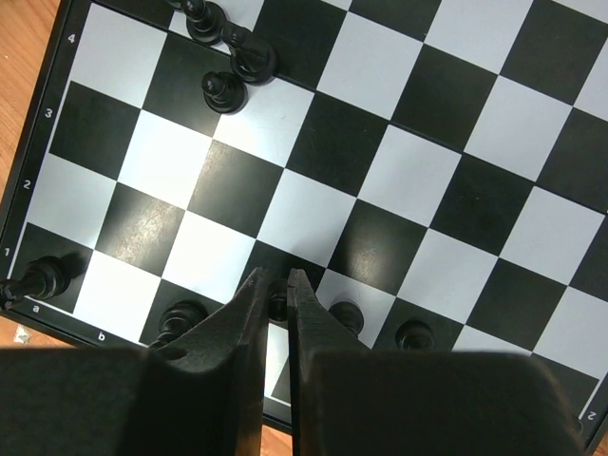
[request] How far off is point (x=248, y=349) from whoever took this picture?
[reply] Approx. 9.4 cm
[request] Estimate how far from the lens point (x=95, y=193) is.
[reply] Approx. 17.0 cm
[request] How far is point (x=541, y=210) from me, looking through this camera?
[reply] Approx. 16.5 cm
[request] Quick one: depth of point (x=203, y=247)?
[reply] Approx. 17.1 cm
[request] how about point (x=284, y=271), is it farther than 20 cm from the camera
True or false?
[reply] False
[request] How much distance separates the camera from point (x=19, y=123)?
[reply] Approx. 18.3 cm
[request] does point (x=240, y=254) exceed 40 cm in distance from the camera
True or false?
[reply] False
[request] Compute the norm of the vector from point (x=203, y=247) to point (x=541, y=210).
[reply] Approx. 13.9 cm
